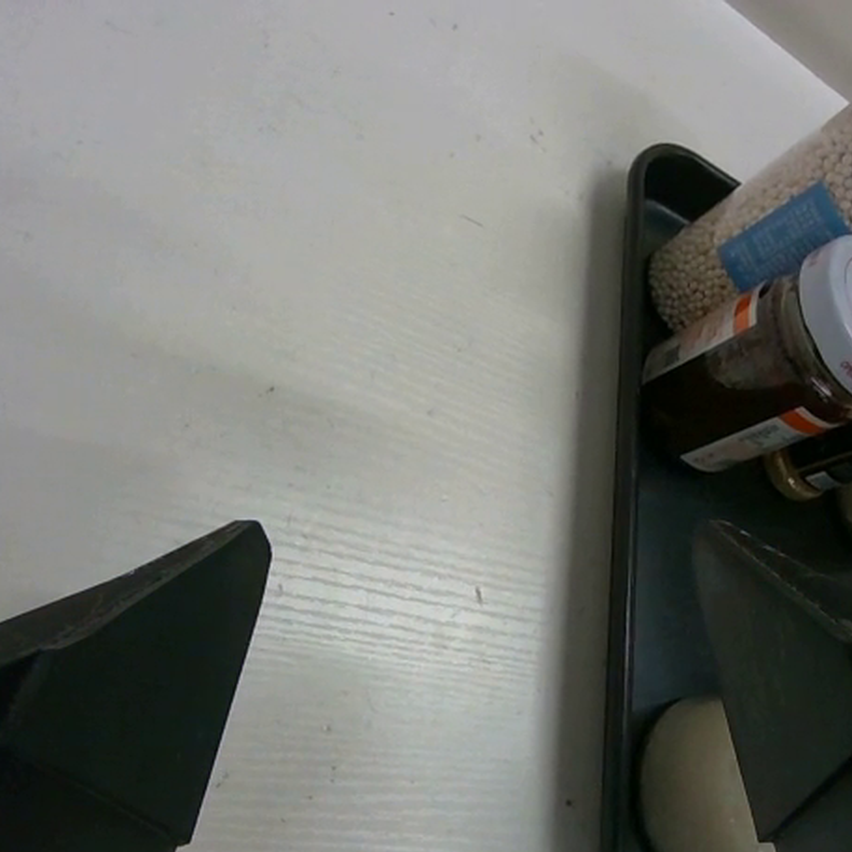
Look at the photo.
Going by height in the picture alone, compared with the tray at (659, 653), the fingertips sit higher.
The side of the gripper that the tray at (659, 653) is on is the right.
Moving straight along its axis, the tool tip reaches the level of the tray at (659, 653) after 3.6cm.
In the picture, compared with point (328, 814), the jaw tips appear higher.
